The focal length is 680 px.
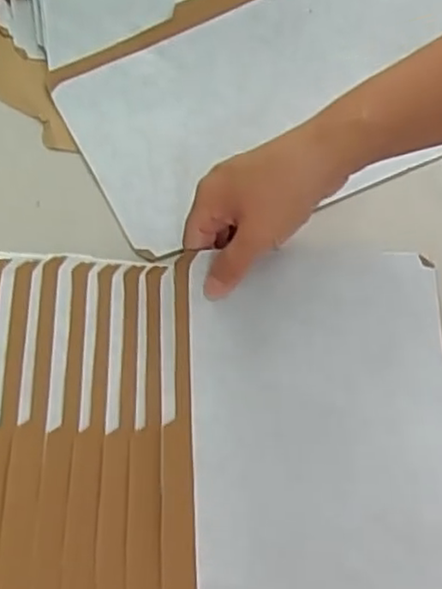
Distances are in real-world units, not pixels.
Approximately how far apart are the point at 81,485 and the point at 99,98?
289 mm

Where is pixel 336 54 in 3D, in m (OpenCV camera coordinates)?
(0.087, -0.183, 0.544)

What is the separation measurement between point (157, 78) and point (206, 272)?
0.18m

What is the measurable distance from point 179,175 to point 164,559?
269 mm

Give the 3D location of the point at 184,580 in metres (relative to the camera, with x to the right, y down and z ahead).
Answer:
(-0.019, 0.153, 0.355)

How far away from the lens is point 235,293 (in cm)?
44.0

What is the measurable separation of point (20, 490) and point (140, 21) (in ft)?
1.20

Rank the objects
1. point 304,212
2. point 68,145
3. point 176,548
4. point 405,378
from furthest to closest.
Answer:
point 68,145 > point 405,378 > point 304,212 > point 176,548

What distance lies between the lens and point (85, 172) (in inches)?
19.14

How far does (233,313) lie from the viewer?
1.438 feet

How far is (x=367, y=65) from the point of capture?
544mm

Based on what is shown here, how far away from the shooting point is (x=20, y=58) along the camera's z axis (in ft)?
1.71

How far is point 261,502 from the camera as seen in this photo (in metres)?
0.38

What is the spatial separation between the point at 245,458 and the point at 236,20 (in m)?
0.34

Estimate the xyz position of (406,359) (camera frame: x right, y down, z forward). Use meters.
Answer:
(0.117, 0.042, 0.446)

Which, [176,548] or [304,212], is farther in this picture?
[304,212]

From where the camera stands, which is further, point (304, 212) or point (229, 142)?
point (229, 142)

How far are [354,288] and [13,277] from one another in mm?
221

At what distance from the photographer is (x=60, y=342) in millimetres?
407

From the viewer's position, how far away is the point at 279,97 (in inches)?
20.92

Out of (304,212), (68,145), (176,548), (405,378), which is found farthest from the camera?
(68,145)

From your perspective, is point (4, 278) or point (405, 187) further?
point (405, 187)

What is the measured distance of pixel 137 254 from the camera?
0.46 m
